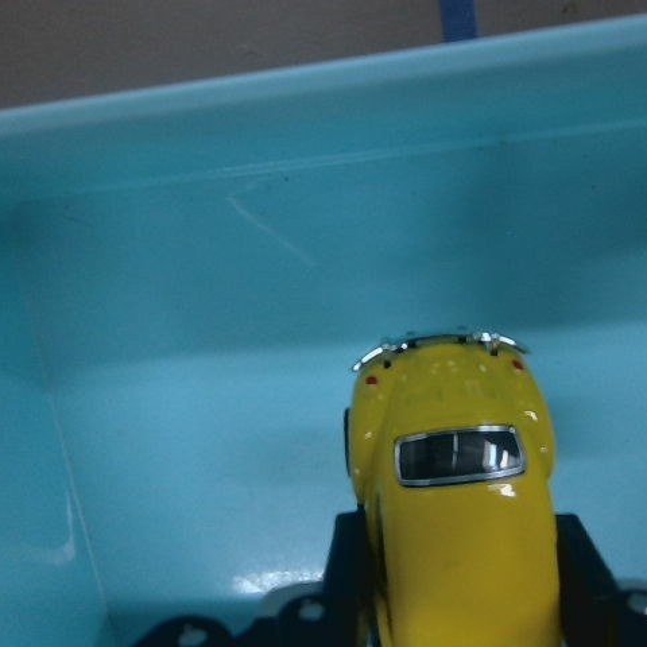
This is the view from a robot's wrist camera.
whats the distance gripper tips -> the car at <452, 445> roughly 49 mm
